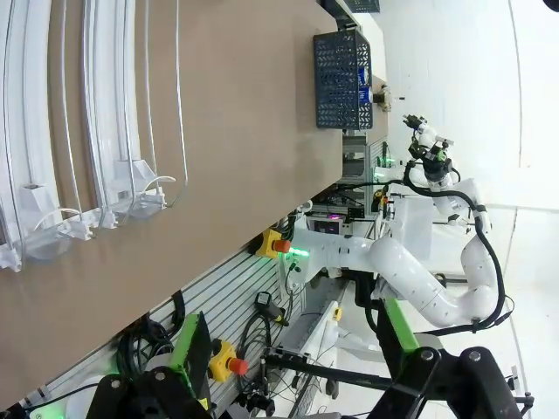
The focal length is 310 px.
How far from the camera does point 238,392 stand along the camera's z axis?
2.866ft

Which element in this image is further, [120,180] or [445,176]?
[445,176]

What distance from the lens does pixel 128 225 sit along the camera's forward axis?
1.139ft

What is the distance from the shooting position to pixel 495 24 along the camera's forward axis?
3166mm

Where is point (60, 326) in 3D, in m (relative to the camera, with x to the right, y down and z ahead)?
(-0.238, 0.107, 0.262)

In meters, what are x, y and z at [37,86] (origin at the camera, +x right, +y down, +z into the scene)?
(-0.230, -0.129, 0.207)

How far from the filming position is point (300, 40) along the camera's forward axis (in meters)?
0.71

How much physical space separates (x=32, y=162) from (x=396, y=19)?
5135mm

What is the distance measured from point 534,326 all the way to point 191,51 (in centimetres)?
457.1

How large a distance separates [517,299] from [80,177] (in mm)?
5048

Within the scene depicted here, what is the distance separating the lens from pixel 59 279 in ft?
0.86

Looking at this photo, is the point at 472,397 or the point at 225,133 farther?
the point at 225,133

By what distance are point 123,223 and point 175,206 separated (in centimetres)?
9.6

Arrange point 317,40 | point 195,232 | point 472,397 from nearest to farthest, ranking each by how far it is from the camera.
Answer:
point 472,397 < point 195,232 < point 317,40

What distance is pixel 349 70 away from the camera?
76.1cm

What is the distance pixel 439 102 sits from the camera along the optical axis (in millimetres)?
4003

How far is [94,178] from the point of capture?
0.952 feet

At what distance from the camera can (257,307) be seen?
3.078ft

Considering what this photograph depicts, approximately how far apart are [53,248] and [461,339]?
4045 mm

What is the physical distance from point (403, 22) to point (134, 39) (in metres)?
4.94

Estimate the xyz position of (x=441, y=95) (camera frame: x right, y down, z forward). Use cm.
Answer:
(227.0, -190.0, 396.0)

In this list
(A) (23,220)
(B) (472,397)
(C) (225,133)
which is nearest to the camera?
(B) (472,397)

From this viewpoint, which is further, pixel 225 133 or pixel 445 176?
pixel 445 176
